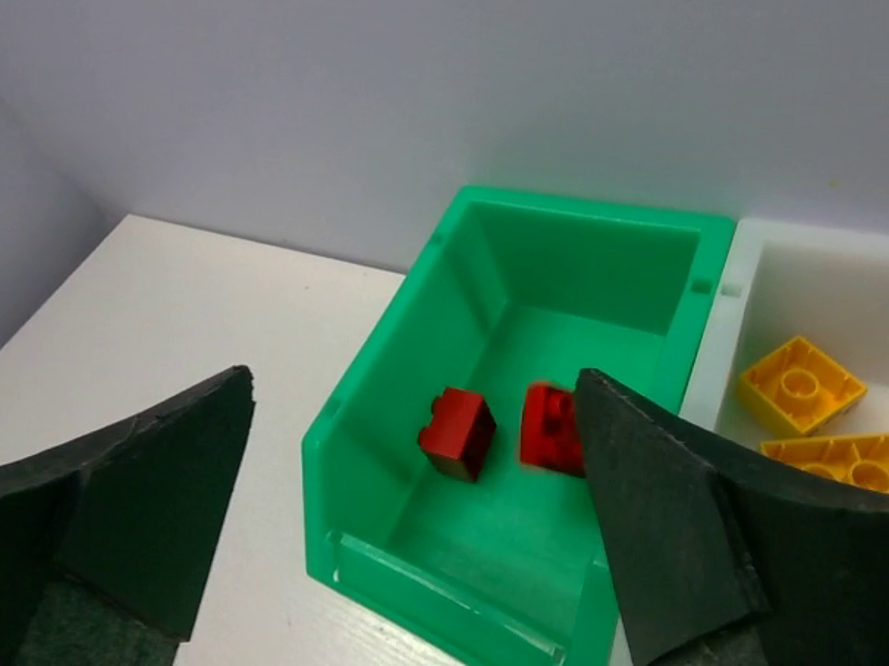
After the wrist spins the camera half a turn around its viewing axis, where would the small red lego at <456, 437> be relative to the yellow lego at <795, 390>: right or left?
Right
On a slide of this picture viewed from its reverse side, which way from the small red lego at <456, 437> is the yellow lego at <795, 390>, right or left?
Left
